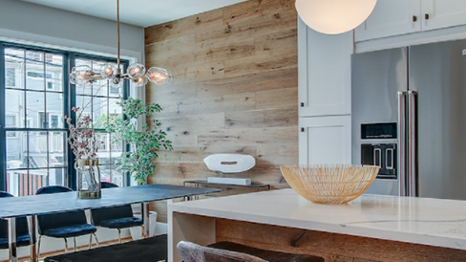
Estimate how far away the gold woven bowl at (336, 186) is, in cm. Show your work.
Edges: (280, 170), (379, 170)
Actual size ≈ 38.5 cm
Apparent size = 379 - 280 = 99 px
Focal length ≈ 470 px
Distance from the camera = focal length × actual size / apparent size = 470 × 38.5 / 99 = 182.8 cm
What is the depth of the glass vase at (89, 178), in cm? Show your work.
Edges: (87, 158), (89, 198)
Actual size ≈ 31.9 cm
Apparent size = √((89 - 87)² + (198 - 158)²) = 40 px
Distance from the camera = focal length × actual size / apparent size = 470 × 31.9 / 40 = 374.8 cm
